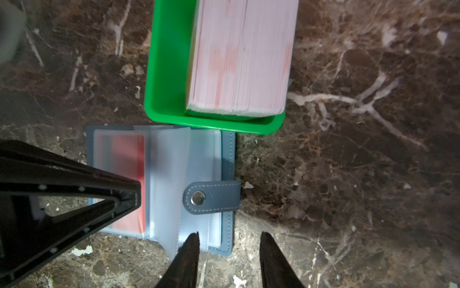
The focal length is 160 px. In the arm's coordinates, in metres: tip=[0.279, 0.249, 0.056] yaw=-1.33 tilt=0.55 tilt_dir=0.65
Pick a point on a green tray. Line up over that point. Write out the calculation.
Green tray: pixel (175, 12)
Spot straight below the gripper: (241, 212)
Gap right in the image ≈ -0.048 m
Gap up in the image ≈ 0.149 m
Image right, in the arm's axes = (cos(yaw), sin(yaw)) = (cos(-1.33), sin(-1.33)) = (0.238, -0.971)
Image up, in the arm's axes = (-sin(yaw), cos(yaw)) = (0.971, 0.238)
Move = gap right × image right + gap up × image up = -0.048 × (0.238, -0.971) + 0.149 × (0.971, 0.238) = (0.133, 0.082) m
Goal = tip + move = (0.279, 0.249) + (0.133, 0.082) = (0.412, 0.331) m
Distance to move = √(0.133² + 0.082²) = 0.156 m
Lined up before moving (within 0.02 m)? 0.156 ≥ 0.02, so no
